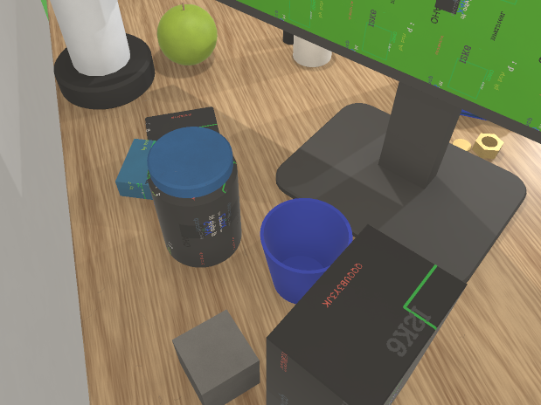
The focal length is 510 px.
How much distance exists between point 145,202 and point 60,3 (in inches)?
9.46

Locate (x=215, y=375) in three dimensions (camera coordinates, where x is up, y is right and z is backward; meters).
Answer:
(-0.129, -0.041, -0.378)

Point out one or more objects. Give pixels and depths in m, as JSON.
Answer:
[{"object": "monitor", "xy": [444, 63], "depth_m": 0.422}, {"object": "jar", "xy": [196, 195], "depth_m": 0.406}, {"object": "block", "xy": [218, 360], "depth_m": 0.385}, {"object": "nut", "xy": [488, 141], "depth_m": 0.591}]

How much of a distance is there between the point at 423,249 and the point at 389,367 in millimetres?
250

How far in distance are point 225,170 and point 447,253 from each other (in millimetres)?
231

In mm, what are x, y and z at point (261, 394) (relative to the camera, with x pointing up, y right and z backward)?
(-158, -8, -419)

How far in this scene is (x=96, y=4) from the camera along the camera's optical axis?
0.553m

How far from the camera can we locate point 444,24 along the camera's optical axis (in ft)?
1.316

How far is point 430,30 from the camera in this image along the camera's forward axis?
41.1cm

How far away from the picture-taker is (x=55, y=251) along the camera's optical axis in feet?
3.466

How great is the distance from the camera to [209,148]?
0.423 m

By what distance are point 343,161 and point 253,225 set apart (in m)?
0.127

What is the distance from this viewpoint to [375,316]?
11.10 inches

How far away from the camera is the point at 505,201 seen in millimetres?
533

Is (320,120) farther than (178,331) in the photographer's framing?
Yes

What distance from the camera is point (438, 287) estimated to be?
293 mm
